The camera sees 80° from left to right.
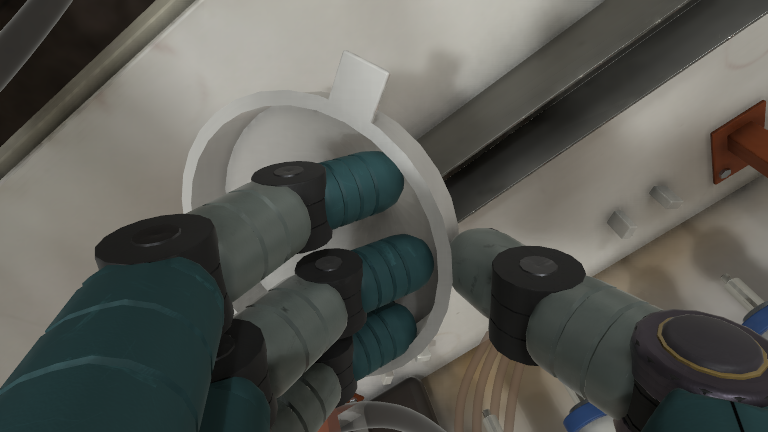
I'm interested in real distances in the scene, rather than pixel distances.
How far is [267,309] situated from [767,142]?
1.809 feet

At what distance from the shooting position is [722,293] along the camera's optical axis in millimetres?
546

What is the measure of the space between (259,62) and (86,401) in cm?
27.5

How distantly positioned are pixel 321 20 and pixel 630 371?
26.5 centimetres

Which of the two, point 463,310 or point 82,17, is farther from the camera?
point 82,17

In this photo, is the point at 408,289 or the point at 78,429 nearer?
the point at 78,429

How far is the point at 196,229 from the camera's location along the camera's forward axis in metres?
0.12

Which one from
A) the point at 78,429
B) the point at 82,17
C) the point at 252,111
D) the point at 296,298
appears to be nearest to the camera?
the point at 78,429

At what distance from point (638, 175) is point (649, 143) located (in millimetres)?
44

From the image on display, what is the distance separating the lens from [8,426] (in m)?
0.06

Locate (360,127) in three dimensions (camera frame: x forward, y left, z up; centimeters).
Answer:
(17.9, 0.9, 3.4)

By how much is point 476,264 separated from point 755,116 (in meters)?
0.50

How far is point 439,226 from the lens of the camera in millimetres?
181

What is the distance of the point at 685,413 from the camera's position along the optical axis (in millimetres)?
101

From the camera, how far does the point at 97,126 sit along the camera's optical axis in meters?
0.30

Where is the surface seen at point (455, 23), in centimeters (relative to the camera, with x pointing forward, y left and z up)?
(32.8, -5.1, 13.6)

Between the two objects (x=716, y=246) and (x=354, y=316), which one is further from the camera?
(x=716, y=246)

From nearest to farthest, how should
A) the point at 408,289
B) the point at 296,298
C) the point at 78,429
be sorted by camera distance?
the point at 78,429, the point at 296,298, the point at 408,289

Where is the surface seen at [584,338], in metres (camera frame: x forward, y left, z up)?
(0.134, -0.058, -0.036)

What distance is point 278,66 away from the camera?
1.021 feet

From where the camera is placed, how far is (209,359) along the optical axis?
3.70 inches

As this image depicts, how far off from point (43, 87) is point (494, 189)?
1.19m

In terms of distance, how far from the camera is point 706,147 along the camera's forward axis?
1.683 ft
